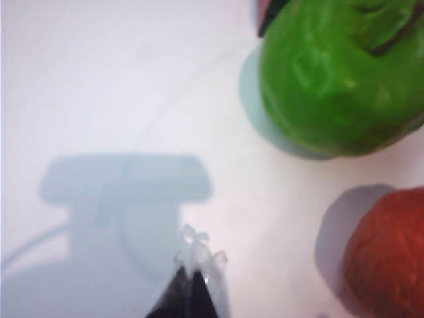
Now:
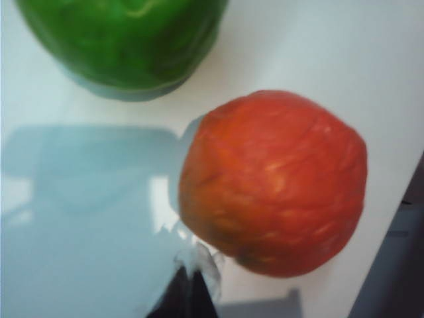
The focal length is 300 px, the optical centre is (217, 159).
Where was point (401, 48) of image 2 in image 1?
out of view
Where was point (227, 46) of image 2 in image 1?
hidden
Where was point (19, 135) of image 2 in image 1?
[210, 177]
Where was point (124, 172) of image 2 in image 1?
[292, 223]
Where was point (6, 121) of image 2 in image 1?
[201, 164]
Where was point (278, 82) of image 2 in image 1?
out of view
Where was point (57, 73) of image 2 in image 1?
[245, 127]
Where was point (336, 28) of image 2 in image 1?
out of view
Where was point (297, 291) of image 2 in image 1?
out of view
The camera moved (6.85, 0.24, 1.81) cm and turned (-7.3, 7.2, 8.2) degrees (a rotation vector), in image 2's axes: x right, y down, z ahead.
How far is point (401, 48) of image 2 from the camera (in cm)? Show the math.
In image 1: out of view, so can't triangulate
Depth by eye: about 19.3 cm
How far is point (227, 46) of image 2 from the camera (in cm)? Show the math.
In image 1: hidden, so can't triangulate
Depth by eye: about 16.8 cm
